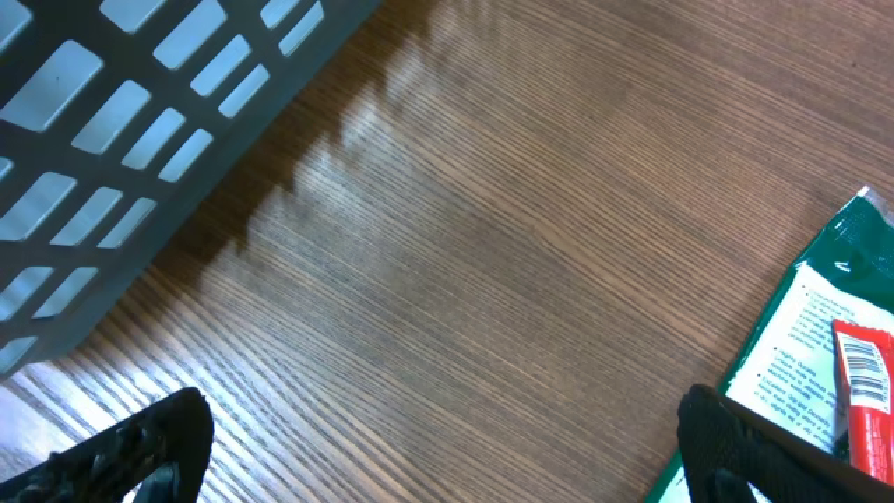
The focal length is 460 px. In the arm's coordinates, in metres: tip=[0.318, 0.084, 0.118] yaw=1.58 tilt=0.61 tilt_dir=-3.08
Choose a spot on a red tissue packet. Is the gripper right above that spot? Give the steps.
Red tissue packet: at (863, 343)
Where the gripper would land: (456, 362)
Offset right in the picture ~ 0.183 m
Offset up in the picture ~ 0.011 m
Picture right, in the arm's axes = (cos(yaw), sin(yaw)) = (cos(1.58), sin(1.58)) = (-0.009, 1.000)
Picture up, in the arm's axes = (-sin(yaw), cos(yaw)) = (-1.000, -0.009)
Move = offset right * picture right + offset up * picture up = 0.183 * (-0.009, 1.000) + 0.011 * (-1.000, -0.009) = (-0.013, 0.183) m
New position = tip + move = (0.318, 0.084) + (-0.013, 0.183) = (0.305, 0.267) m
Distance to move = sqrt((-0.013)**2 + 0.183**2) = 0.183 m
Lined up (within 0.02 m)? 0.183 >= 0.02, so no
